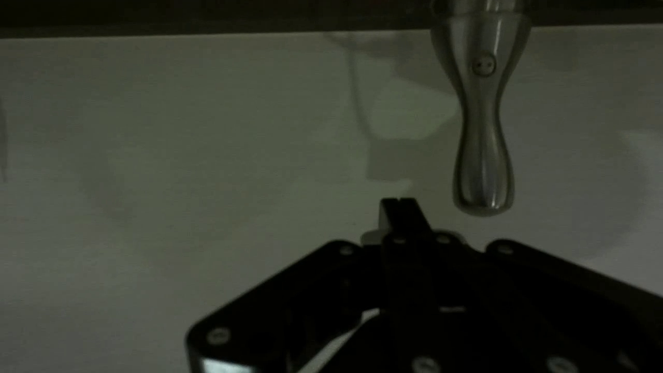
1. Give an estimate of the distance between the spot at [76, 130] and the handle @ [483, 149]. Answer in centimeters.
36.0 cm
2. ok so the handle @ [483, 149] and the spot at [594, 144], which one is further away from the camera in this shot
The spot at [594, 144]
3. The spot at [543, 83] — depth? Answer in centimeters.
29.0 cm
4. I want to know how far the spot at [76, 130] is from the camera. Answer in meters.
0.355 m
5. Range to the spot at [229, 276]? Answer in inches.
13.4 in
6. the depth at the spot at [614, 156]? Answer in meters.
0.287 m
